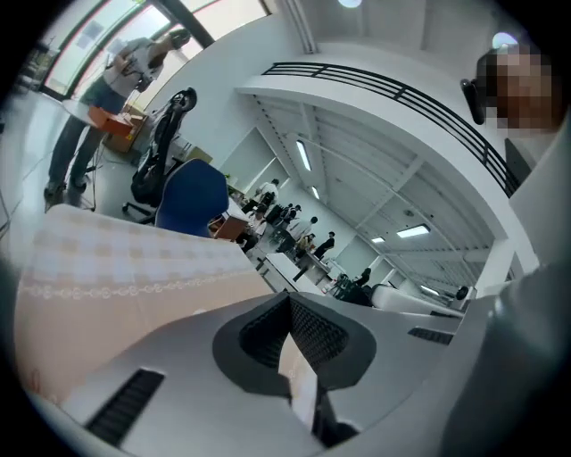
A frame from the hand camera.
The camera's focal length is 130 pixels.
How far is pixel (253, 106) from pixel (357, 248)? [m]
It comes to 5.26m.
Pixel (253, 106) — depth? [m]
About 2.67m from the camera.
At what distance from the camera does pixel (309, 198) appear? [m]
Approximately 4.76m.
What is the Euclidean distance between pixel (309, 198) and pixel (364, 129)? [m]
About 3.26m apart.
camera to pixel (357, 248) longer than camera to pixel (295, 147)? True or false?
True.
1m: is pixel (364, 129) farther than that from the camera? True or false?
True.
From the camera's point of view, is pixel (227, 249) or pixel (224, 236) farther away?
Looks like pixel (224, 236).
